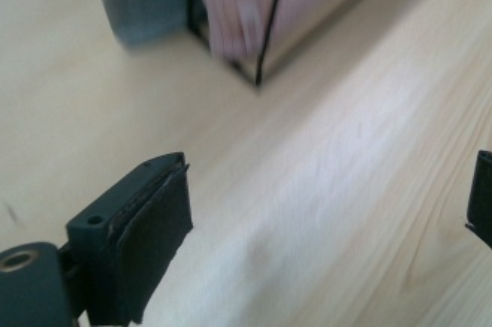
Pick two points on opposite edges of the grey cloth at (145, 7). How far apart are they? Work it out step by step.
True span: about 4.4 cm
Edge pixels: (105, 7), (184, 7)
Span in pixels = 184 - 105 = 79 px
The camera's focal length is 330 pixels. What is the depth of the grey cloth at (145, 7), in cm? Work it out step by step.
Distance from the camera = focal length * true span / span in pixels = 330 * 4.4 / 79 = 18.4 cm
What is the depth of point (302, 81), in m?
0.19
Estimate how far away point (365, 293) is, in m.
0.15
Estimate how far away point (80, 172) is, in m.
0.18
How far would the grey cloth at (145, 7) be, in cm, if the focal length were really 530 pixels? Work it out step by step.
Distance from the camera = focal length * true span / span in pixels = 530 * 4.4 / 79 = 29.5 cm
